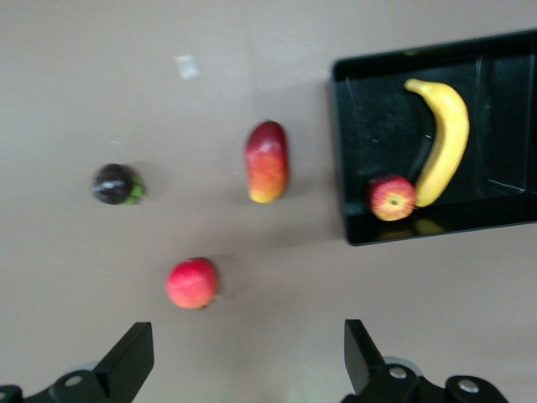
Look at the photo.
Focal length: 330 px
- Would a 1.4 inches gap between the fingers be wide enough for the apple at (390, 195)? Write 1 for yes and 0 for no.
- 0
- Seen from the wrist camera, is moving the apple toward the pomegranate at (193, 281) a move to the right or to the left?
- Left
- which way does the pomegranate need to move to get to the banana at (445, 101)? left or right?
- Right
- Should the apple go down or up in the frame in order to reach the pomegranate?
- Down
